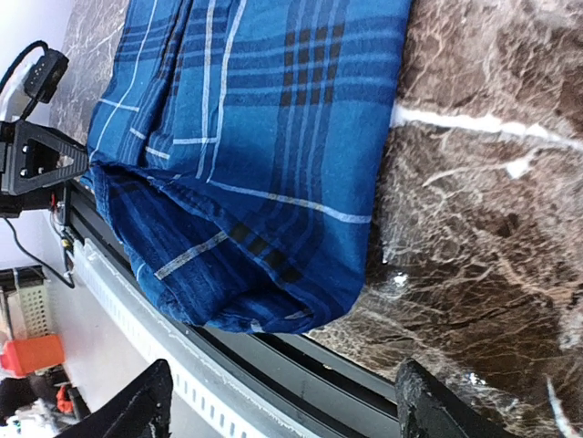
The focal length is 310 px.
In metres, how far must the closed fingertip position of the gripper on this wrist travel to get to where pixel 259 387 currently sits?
0.095

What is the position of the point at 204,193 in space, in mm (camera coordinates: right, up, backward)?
(-32, 10, -124)

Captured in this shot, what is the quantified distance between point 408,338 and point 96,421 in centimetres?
11.6

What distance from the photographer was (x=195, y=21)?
15.5cm

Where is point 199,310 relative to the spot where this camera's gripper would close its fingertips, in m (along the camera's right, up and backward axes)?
(-0.033, 0.016, -0.022)

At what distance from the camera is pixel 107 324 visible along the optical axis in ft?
1.035

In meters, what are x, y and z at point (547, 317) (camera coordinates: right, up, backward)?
(0.097, -0.036, -0.082)

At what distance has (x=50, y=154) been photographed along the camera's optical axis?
241 millimetres

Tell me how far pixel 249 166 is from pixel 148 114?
0.336 ft

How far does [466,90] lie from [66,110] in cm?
54.4

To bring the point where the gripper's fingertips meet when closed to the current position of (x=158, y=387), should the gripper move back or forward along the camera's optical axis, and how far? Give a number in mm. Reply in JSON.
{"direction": "back", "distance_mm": 18}

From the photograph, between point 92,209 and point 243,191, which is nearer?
point 243,191

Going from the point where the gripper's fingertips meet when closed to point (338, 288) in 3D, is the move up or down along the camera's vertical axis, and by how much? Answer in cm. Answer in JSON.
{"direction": "up", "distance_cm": 2.5}

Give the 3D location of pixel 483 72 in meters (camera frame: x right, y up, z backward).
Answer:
(0.075, 0.055, -0.091)

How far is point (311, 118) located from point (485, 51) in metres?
0.078

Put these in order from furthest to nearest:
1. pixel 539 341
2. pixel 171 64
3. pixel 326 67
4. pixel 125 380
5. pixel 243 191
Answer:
pixel 125 380 > pixel 171 64 > pixel 243 191 > pixel 326 67 > pixel 539 341

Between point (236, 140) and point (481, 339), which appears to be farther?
point (236, 140)

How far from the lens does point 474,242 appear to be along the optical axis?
0.329ft

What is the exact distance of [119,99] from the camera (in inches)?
9.29

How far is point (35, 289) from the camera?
0.591m

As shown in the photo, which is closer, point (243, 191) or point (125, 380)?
point (243, 191)

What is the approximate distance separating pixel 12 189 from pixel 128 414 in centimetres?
26.1

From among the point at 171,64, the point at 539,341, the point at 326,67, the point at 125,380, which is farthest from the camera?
the point at 125,380

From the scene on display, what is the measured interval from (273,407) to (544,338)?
0.150 m

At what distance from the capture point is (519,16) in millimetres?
78

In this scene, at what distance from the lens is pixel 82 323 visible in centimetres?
39.7

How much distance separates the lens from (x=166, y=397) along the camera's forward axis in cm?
7.1
